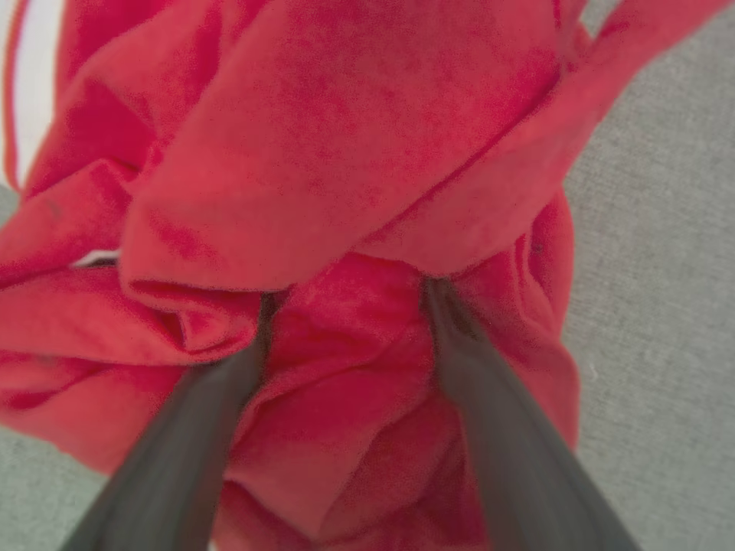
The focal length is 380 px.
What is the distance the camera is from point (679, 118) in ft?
0.323

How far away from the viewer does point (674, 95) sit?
0.321ft

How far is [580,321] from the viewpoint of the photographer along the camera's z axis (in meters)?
0.106

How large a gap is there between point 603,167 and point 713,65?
0.042 metres

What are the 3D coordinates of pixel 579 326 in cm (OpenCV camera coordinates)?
(6.1, 1.5, 10.7)

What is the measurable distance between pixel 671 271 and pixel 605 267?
20mm

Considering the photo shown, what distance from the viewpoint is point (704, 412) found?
0.110m

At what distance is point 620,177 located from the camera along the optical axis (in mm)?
101

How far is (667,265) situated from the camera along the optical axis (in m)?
0.104

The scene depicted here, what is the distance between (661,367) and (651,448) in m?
0.026

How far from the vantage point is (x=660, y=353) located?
10.7 centimetres

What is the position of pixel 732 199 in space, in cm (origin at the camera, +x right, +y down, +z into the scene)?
(10.4, -2.2, 10.1)

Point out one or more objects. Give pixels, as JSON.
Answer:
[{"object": "crumpled red jersey", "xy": [338, 154]}]

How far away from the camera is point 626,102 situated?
0.321ft

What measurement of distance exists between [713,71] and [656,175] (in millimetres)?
33
